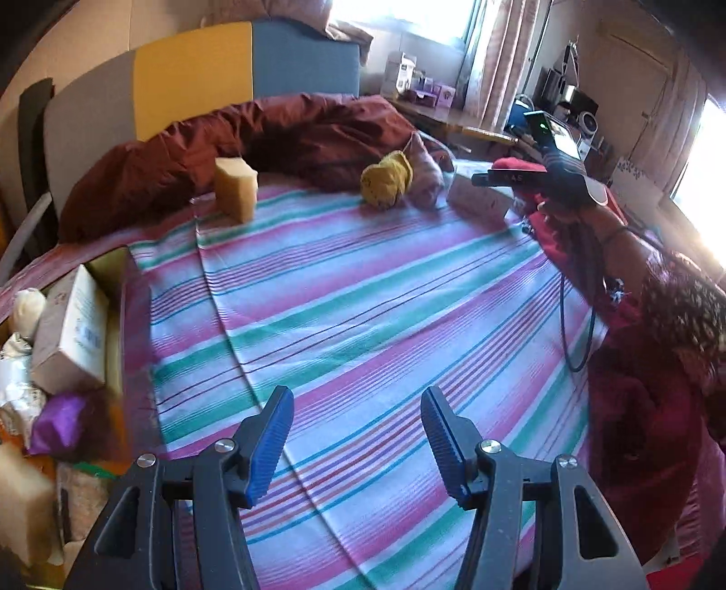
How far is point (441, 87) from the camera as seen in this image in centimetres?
93.7

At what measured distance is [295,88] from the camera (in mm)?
643

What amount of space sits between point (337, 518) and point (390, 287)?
0.189 meters

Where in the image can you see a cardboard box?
(119, 291)

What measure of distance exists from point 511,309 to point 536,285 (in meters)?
0.077

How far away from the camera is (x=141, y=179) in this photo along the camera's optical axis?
21.6cm

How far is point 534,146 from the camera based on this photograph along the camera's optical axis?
1146mm

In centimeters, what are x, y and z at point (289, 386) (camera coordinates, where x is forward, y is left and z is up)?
(17.4, 4.3, -4.5)

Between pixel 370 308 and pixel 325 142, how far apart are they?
264 mm

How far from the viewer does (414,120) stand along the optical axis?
0.811 m

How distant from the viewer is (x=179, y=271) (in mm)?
221

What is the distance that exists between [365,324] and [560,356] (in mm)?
199

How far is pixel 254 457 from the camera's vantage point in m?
0.072

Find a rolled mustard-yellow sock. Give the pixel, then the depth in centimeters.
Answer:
(387, 179), 30.4 centimeters

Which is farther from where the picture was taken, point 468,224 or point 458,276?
point 468,224

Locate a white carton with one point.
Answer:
(73,336)

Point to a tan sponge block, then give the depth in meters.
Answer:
(236,189), 0.247 meters

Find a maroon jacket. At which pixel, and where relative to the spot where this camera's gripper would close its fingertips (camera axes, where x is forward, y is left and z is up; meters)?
(254, 136), offset (0.177, 0.140, 0.283)

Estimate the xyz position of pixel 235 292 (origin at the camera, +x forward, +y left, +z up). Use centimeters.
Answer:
(21.6, 10.0, 2.1)

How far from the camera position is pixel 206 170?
278 millimetres

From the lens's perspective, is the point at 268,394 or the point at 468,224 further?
the point at 468,224

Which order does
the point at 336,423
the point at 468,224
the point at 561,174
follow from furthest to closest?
the point at 468,224, the point at 561,174, the point at 336,423
